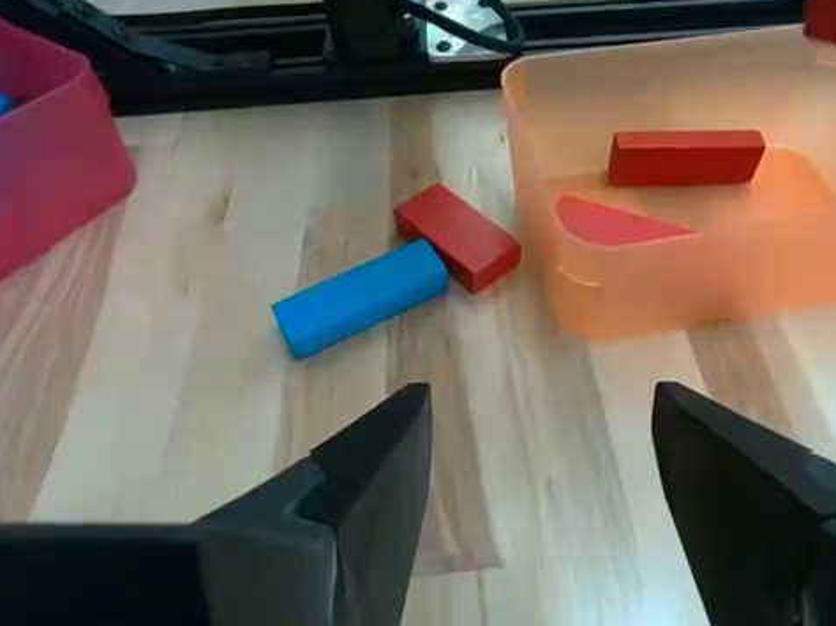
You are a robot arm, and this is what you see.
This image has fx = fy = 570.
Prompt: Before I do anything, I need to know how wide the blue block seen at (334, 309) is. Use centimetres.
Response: 2.8 cm

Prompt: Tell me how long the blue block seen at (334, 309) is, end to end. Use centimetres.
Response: 7.6 cm

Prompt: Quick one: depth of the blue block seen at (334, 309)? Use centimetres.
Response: 24.7 cm

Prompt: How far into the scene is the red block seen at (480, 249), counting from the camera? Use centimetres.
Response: 26.6 cm

